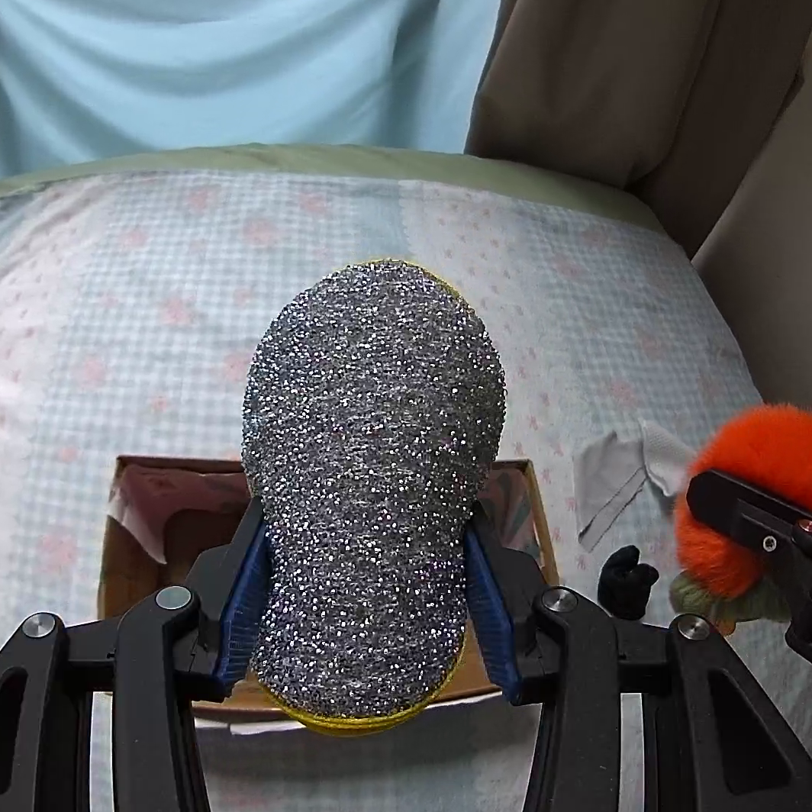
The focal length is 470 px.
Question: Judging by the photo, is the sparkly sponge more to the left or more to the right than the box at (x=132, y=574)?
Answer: Right

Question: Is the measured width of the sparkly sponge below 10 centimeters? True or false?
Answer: True

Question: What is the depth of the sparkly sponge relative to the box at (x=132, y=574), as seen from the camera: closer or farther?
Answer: Closer

